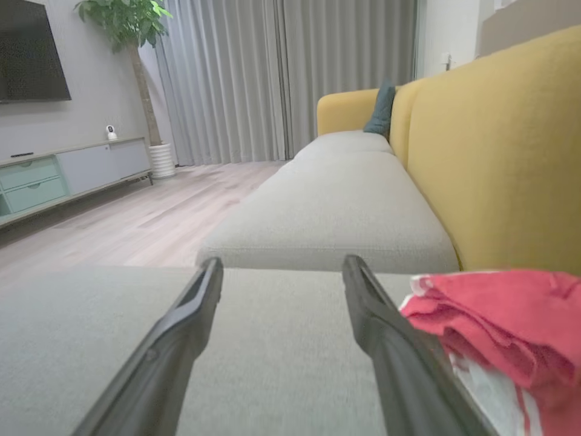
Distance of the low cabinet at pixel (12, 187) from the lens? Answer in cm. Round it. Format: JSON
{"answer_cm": 181}

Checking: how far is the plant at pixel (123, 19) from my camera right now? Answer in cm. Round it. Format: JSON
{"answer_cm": 289}

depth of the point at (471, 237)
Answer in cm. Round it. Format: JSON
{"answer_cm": 55}

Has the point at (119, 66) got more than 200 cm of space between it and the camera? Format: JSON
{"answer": true}

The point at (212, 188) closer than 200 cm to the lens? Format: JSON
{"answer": false}

